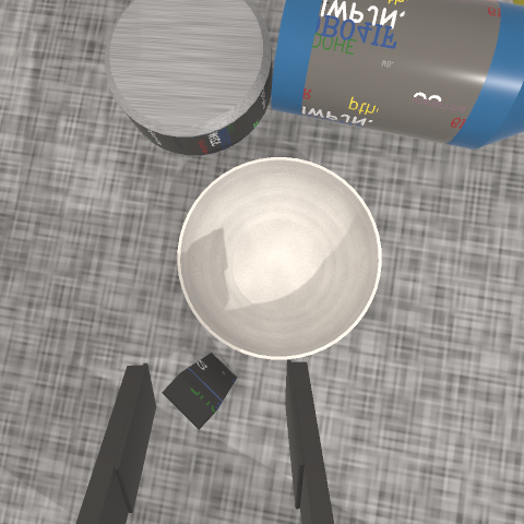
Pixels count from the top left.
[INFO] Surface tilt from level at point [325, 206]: 56 deg
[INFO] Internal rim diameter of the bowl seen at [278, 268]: 9 centimetres
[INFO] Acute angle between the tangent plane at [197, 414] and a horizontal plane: 0 deg
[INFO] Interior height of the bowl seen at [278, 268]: 4 centimetres
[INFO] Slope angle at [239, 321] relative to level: 52 deg
